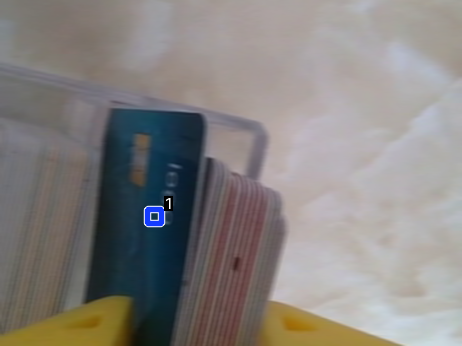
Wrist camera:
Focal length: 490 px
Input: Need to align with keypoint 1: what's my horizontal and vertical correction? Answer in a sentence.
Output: Aligning the claw with keypoint 1 in the gripper frame takes 0.7 centimetres left and 1.9 centimetres up.
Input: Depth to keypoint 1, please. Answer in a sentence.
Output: Along the camera's viewing axis, keypoint 1 is 9.4 centimetres out.
